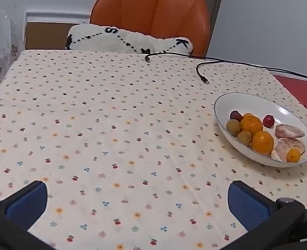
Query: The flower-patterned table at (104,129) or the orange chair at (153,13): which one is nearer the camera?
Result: That would be the flower-patterned table.
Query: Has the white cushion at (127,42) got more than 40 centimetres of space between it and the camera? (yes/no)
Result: yes
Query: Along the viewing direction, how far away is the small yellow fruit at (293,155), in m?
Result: Its depth is about 0.411 metres.
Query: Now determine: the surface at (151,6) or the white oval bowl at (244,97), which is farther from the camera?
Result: The surface at (151,6) is the more distant one.
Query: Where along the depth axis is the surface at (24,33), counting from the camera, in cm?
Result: About 161.0 centimetres.
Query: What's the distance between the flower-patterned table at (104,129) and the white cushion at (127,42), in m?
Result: It comes to 0.660 metres.
